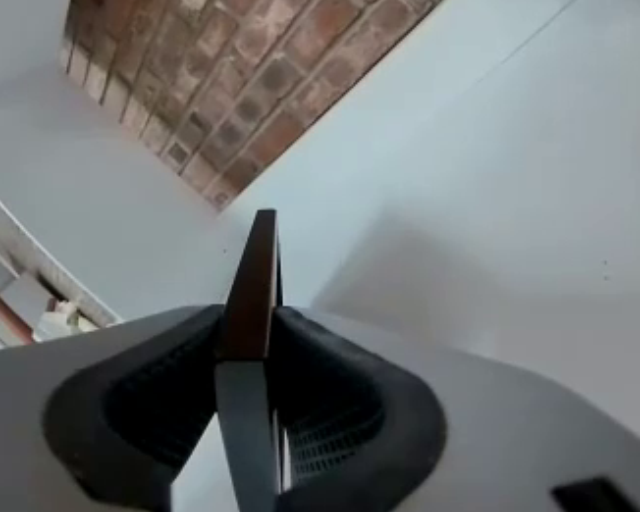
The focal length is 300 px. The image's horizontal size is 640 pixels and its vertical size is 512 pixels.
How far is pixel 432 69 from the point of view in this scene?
25.7cm

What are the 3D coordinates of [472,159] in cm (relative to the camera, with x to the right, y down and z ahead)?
(11.8, -6.6, 21.5)

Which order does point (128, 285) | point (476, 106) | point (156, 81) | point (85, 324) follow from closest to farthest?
point (476, 106)
point (128, 285)
point (156, 81)
point (85, 324)

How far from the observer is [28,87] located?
28.2 centimetres

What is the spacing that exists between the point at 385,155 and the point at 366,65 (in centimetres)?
12.4

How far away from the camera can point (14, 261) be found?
6.030 feet

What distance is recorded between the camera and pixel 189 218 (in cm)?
45.4

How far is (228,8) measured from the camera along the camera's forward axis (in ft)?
0.966

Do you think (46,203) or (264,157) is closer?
(46,203)

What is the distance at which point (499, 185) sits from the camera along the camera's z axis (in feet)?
0.600

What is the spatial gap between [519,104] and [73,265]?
49.9cm

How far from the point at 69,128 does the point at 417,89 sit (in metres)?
0.503

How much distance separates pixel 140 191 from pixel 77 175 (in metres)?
0.101

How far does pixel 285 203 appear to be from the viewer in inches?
17.07

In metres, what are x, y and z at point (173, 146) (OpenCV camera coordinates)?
(-0.283, -0.206, 0.503)

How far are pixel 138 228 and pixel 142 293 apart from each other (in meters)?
0.097

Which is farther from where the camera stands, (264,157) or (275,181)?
(264,157)

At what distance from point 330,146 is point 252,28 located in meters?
0.200

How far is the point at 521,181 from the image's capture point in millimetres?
169

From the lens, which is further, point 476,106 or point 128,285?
point 128,285

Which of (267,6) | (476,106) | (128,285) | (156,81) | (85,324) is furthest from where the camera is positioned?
(85,324)

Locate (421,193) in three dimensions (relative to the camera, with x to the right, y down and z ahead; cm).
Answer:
(8.5, -4.9, 24.6)

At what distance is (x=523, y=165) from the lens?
17.3 cm
